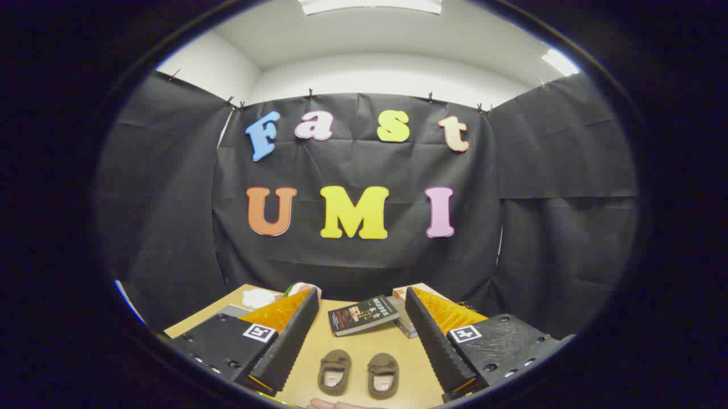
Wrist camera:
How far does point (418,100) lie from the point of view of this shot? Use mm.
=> 1052
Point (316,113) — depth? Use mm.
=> 1030
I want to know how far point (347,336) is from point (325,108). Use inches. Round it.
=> 57
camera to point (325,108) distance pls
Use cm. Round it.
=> 104
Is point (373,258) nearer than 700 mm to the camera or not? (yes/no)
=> No
